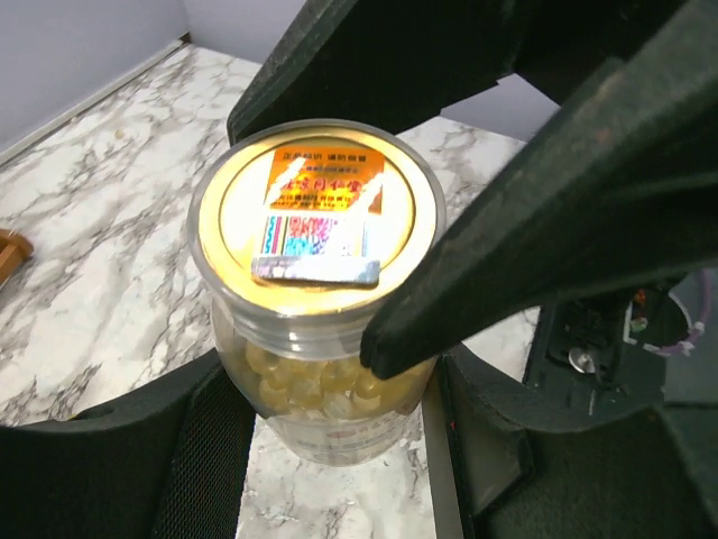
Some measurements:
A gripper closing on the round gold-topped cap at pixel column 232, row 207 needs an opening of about 1.4 in.
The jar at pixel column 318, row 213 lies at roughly 2.5 in from the camera.
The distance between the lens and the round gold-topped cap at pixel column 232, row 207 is 2.5 in.
